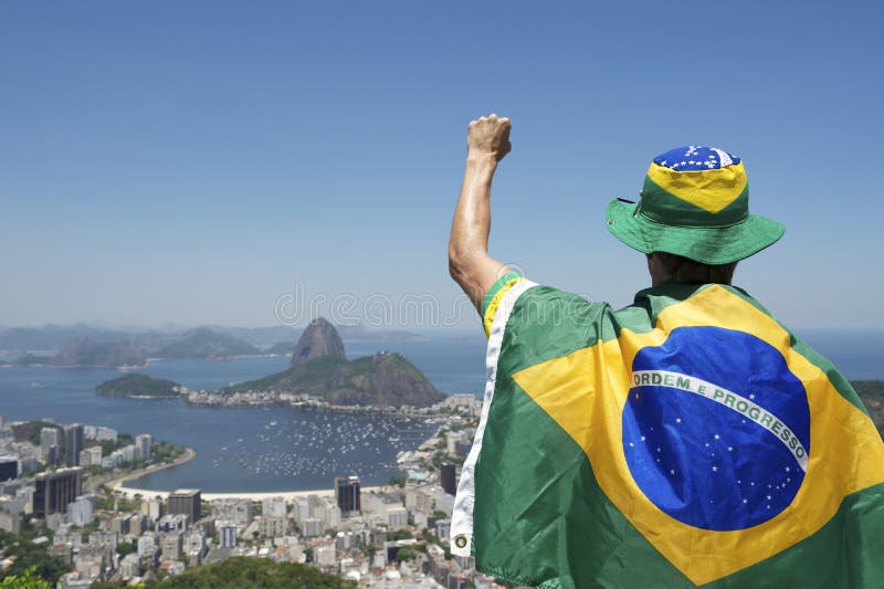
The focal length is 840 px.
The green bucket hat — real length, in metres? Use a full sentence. From one end to the other, the green bucket hat is roughly 0.32 m.
